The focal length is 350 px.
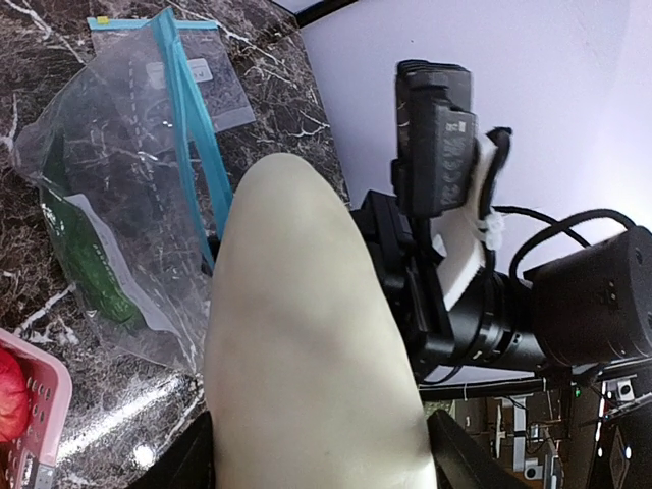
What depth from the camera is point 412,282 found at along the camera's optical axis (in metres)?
0.14

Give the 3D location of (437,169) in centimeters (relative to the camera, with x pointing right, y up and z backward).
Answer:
(4.0, 2.5, -10.9)

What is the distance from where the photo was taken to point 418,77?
0.10m

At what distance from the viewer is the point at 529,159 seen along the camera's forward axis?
0.62m

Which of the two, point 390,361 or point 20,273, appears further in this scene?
point 20,273

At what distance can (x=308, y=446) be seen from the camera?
0.07 m

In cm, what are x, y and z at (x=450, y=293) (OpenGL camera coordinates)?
(5.5, -2.0, -13.6)

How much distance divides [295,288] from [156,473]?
0.06 metres

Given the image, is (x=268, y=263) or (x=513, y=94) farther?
(x=513, y=94)

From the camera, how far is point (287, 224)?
0.305 ft

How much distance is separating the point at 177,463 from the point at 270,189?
7.6 cm

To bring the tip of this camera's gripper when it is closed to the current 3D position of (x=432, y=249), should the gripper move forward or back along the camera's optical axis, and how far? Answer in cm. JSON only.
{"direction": "forward", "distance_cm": 5.6}

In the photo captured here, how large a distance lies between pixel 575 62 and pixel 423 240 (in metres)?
0.73

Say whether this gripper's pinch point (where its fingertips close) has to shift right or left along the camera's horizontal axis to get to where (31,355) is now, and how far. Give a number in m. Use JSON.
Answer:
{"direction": "left", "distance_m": 0.165}

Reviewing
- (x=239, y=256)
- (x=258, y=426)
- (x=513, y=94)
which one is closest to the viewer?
(x=258, y=426)

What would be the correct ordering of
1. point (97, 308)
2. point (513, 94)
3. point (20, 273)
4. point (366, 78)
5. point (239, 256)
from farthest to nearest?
point (366, 78) → point (513, 94) → point (97, 308) → point (20, 273) → point (239, 256)

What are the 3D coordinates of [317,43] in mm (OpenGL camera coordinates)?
(1, 510, -782)

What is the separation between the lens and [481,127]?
65.5 cm

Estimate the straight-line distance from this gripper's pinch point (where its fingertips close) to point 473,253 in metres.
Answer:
0.08

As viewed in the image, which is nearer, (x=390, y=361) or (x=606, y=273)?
(x=390, y=361)

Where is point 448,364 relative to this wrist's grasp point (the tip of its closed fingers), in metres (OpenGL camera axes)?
(0.065, -0.006, -0.070)

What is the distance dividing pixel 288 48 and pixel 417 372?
698 mm

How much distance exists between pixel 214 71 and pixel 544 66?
65.0 cm

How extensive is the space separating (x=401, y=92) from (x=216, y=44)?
462 mm

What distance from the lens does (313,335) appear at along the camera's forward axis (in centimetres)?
7.8

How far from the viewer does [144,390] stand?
279 millimetres

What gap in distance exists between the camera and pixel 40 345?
0.675ft
